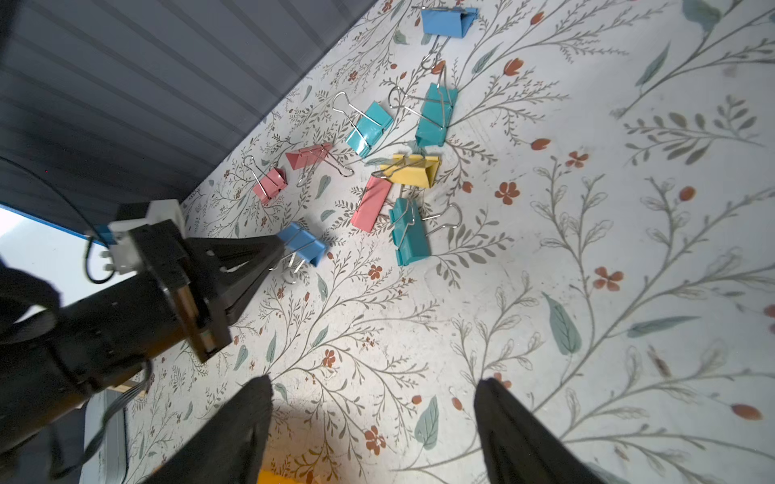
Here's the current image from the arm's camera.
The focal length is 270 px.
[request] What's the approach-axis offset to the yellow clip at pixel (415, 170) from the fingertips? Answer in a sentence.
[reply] In the gripper's forward direction, the gap from the tips to the yellow clip at pixel (415, 170) measures 17.3 cm.
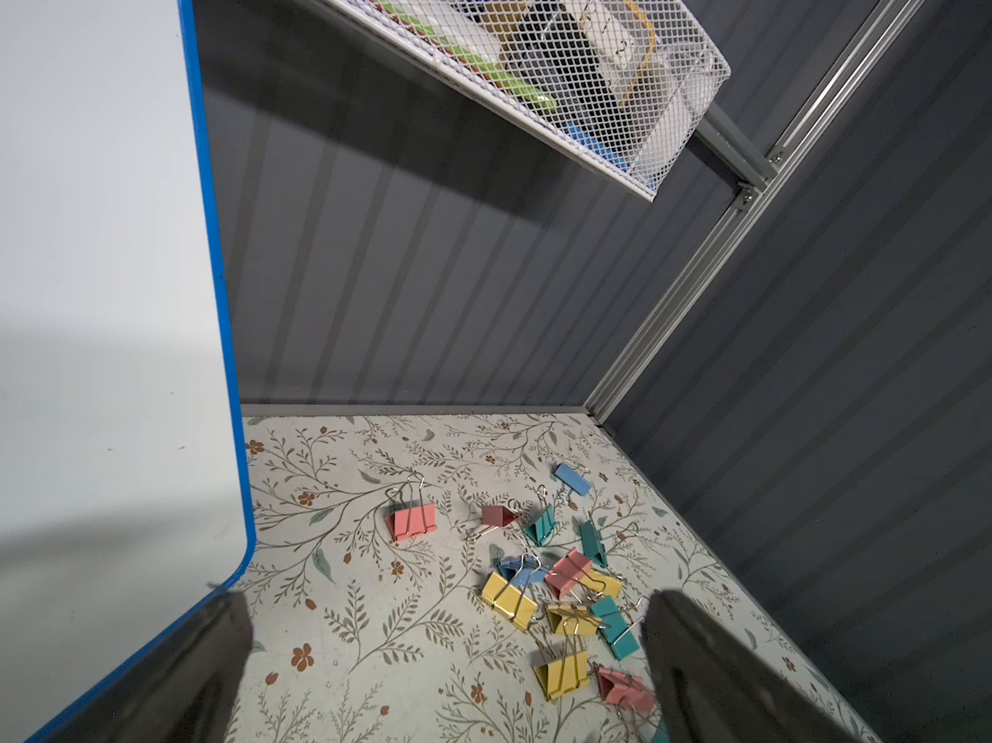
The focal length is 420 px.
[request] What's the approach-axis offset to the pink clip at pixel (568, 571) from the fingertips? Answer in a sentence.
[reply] In the gripper's forward direction, the gap from the tips to the pink clip at pixel (568, 571) measures 25.1 cm.
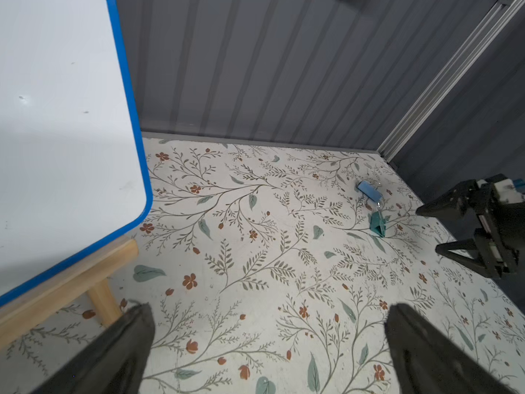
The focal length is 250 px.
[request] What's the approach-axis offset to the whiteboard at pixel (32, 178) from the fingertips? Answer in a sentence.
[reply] In the gripper's forward direction, the gap from the tips to the whiteboard at pixel (32, 178) measures 6.3 cm.
